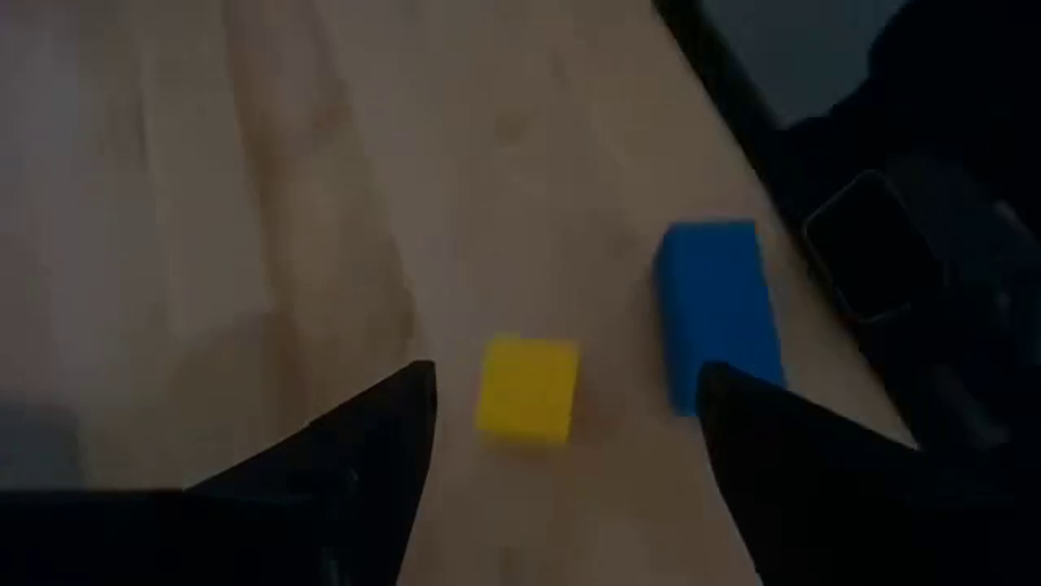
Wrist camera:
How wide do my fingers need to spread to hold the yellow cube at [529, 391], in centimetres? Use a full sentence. A gripper closing on the yellow cube at [529, 391] needs an opening of about 2.9 centimetres.
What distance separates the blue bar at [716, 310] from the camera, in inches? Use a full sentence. The blue bar at [716, 310] sits 6.7 inches from the camera.
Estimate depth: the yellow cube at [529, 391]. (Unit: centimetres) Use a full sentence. From where the picture was taken, the yellow cube at [529, 391] is about 16.2 centimetres away.
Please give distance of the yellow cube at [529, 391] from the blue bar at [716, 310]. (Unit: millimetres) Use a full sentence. The yellow cube at [529, 391] and the blue bar at [716, 310] sit about 65 millimetres from each other.
